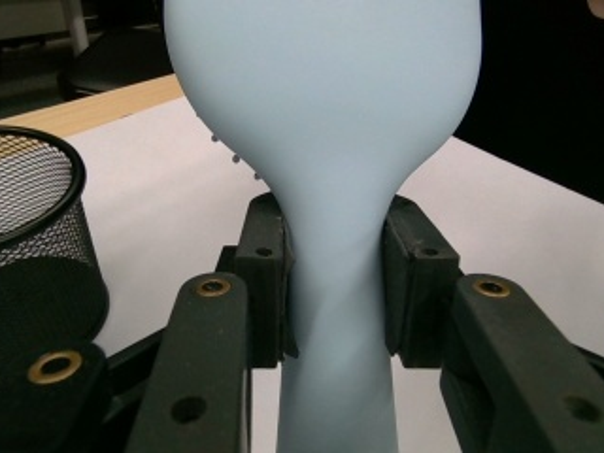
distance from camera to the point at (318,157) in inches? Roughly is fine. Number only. 3
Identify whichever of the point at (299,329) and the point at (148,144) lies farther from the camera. point at (148,144)
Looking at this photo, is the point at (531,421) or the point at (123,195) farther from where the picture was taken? point at (123,195)
